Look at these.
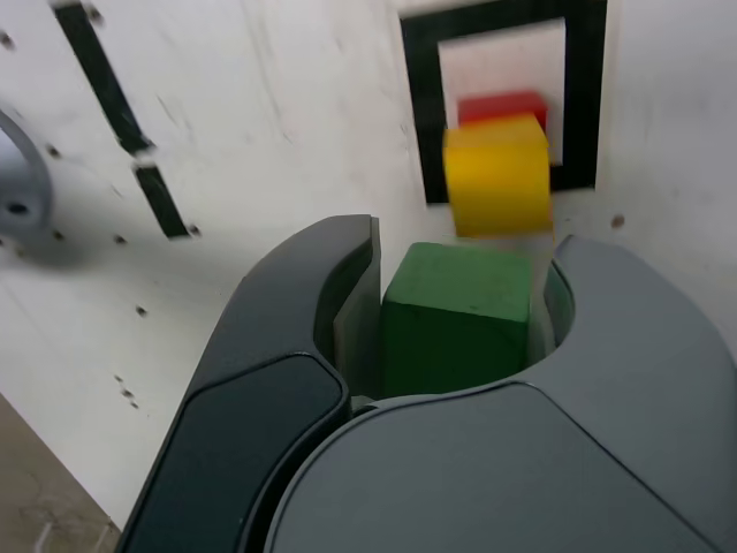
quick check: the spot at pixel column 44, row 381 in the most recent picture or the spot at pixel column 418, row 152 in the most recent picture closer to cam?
The spot at pixel column 418, row 152 in the most recent picture

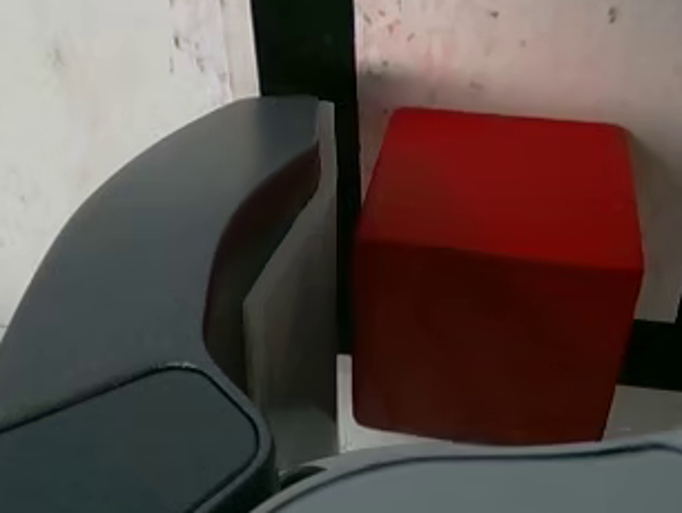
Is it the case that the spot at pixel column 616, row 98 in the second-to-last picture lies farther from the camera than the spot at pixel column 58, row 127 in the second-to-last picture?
No

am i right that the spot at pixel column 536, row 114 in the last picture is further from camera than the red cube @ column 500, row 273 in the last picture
Yes

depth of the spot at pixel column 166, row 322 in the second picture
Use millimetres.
81 mm

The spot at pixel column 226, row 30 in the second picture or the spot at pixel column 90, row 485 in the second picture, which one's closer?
The spot at pixel column 90, row 485 in the second picture

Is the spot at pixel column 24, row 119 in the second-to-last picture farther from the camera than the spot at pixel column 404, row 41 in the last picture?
Yes

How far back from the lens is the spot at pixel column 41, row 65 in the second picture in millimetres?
165 mm

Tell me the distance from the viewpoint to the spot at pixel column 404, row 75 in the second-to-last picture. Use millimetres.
246 mm

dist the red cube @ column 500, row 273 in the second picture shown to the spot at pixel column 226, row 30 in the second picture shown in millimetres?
68 mm

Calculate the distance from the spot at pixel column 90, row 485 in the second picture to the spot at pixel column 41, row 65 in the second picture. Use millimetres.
118 mm

